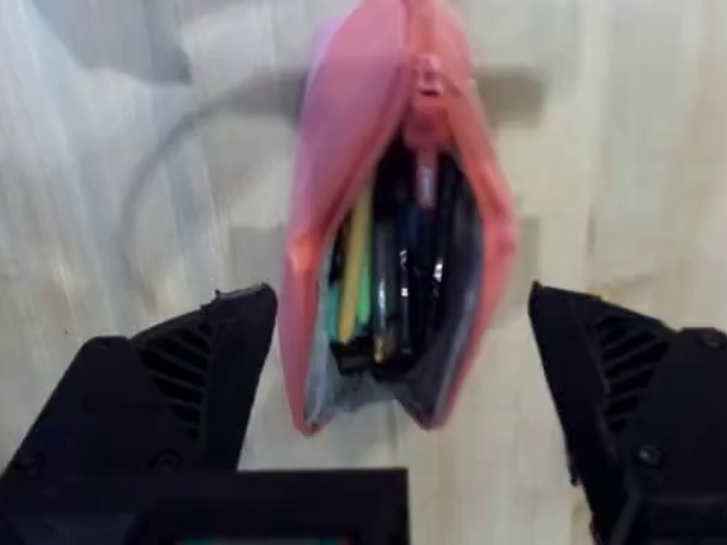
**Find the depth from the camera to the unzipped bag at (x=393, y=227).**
299 mm.

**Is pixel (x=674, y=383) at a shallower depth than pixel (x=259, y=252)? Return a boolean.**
True

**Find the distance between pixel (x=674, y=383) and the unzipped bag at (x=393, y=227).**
192 mm.

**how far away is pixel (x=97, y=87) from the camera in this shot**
301 mm.

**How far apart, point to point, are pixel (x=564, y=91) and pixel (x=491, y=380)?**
191 mm.

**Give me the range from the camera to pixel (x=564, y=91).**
307 mm.

